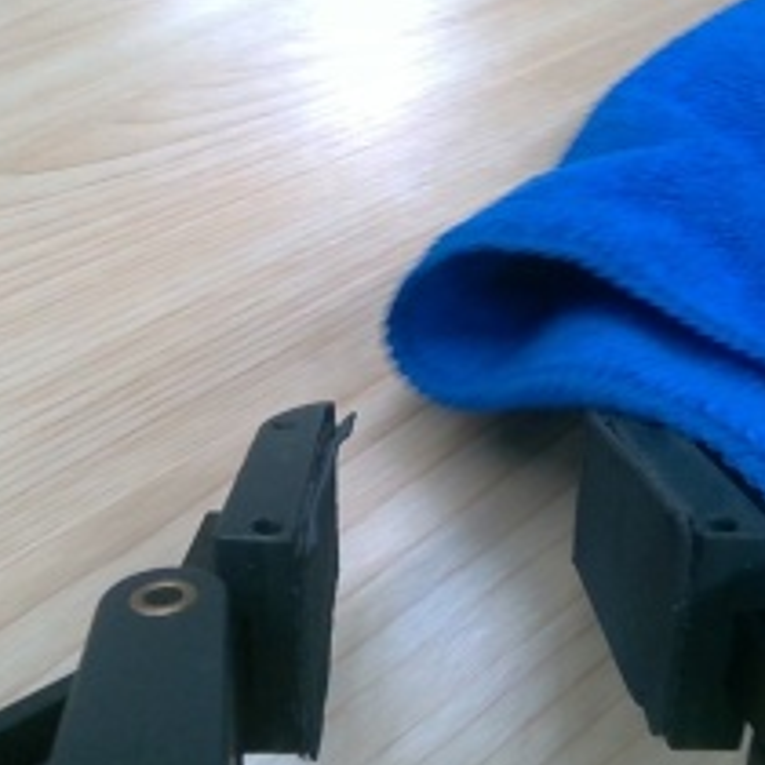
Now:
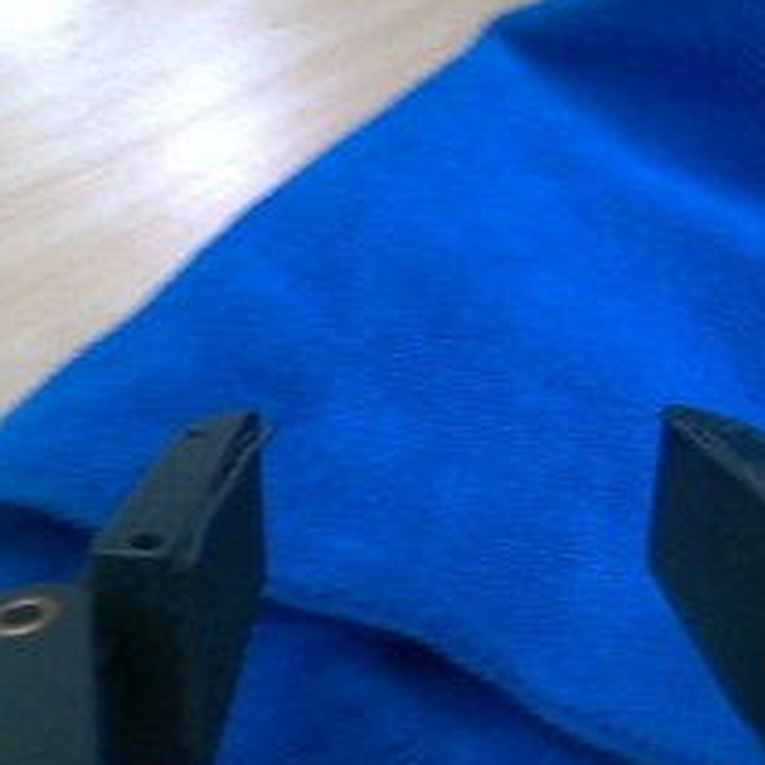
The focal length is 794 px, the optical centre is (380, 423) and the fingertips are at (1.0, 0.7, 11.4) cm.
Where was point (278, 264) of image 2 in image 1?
[699, 108]
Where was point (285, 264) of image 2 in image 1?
[707, 109]
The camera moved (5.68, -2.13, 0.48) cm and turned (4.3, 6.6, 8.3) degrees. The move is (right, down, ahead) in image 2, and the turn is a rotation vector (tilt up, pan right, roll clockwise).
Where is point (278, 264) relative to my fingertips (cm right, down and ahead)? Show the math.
Match in image 1: (699, 108)
Lens distortion: small
Corrected for the turn = (699, 108) rotated by (-4.3, -6.6, -8.3) degrees = (549, 151)
Shift in x = 549 - 278 = 271 px
Pixels from centre = 549 - 380 = 169 px
Depth = (focal length * move right - pixels from centre * move ahead) / shift = (794 * 5.68 - 169 * 0.48) / 271 = (4509.92 - 81.12) / 271 = 4428.8 / 271 = 16.3 cm
Right of the camera = (x - centre x) * depth / focal length = (278 - 380) * 16.3 / 794 = -2.1 cm
Down from the camera = (y - centre y) * depth / focal length = (264 - 423) * 16.3 / 794 = -3.3 cm
From the fingertips = (right, down, depth) - fingertips = (-2.1, -3.3, 16.3) - (1.0, 0.7, 11.4) = (-3.1, -4.0, 4.9) cm
If I closed now, would that point be between the fingertips? no
